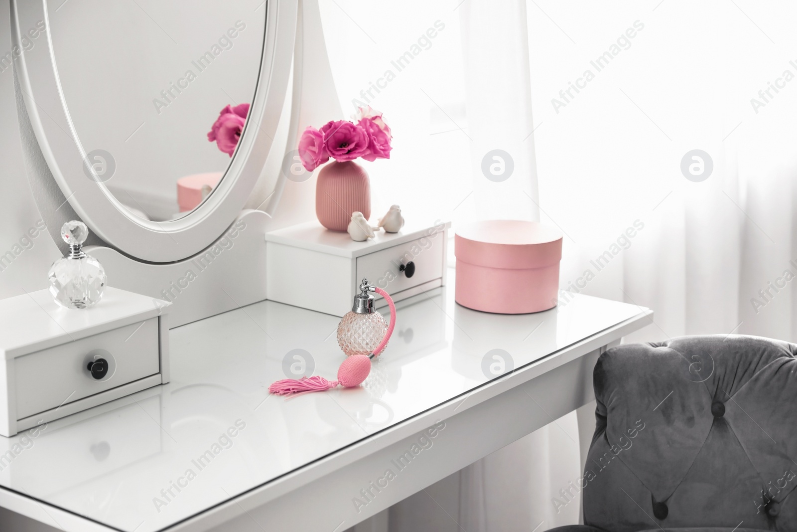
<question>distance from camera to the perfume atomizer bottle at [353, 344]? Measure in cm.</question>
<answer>Estimated at 172cm.</answer>
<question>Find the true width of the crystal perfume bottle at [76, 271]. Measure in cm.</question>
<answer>Just about 7cm.</answer>
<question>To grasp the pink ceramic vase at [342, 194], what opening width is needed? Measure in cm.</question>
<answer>The pink ceramic vase at [342, 194]: about 9cm.</answer>
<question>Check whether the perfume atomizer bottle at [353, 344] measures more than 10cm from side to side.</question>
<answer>nope</answer>
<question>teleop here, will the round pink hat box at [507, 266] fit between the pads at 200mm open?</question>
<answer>yep</answer>
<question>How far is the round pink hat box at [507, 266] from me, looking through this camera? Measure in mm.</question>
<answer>It's 1907mm away.</answer>
